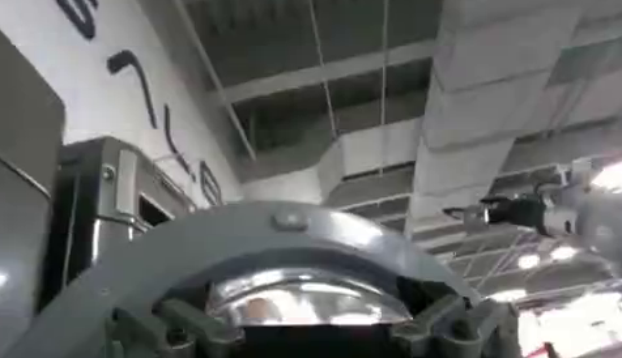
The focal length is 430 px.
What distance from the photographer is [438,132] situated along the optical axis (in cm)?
522.0

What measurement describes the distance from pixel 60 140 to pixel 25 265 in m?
0.169

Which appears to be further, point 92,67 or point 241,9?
point 241,9

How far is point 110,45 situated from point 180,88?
1.270m

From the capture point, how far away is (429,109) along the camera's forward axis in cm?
517.4

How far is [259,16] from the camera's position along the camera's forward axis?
15.723 feet

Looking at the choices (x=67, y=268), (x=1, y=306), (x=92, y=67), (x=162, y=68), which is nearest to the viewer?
(x=1, y=306)

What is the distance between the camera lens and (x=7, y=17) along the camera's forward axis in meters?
1.638

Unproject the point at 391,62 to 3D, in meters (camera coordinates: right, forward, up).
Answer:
(0.871, 4.798, 1.278)

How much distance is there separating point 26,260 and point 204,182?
364.5cm

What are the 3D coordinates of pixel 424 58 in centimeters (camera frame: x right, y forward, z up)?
(123.3, 483.1, 132.6)

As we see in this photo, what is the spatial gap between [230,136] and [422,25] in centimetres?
258.3

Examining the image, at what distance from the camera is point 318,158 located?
5.537 meters

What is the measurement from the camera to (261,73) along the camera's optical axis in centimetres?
466.8

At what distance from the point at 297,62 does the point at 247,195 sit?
6.472 ft

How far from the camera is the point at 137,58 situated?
2.910m

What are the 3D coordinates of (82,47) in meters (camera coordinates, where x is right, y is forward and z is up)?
(-1.187, 2.184, 0.682)

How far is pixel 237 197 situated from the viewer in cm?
515.3

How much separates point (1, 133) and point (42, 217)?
0.292ft

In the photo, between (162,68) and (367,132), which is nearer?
(162,68)

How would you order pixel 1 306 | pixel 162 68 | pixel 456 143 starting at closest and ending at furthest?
pixel 1 306, pixel 162 68, pixel 456 143

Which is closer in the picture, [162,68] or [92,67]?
[92,67]

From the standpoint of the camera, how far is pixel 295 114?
19.603 ft
